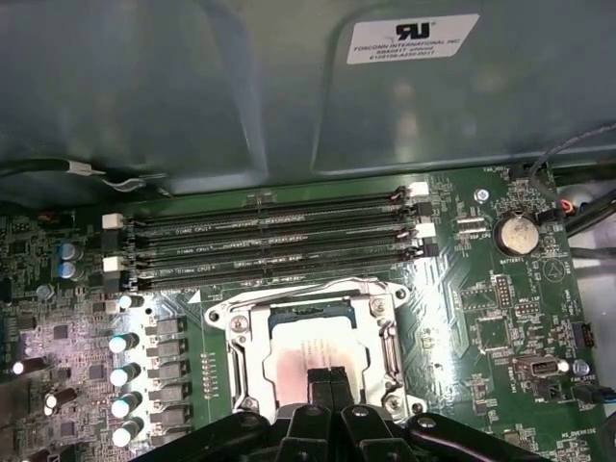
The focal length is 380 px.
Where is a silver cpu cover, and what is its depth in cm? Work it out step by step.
Pixel: (283, 332)
Edge pixels: (229, 369), (399, 346)
Size in pixels = sqrt((399 - 229)**2 + (369 - 346)**2) = 172 px
Real size ~ 8.3 cm
Distance from the camera = focal length * real size / size in pixels = 380 * 8.3 / 172 = 18.3 cm
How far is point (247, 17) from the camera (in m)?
0.083
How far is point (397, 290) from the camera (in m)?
0.195
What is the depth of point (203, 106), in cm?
12.0
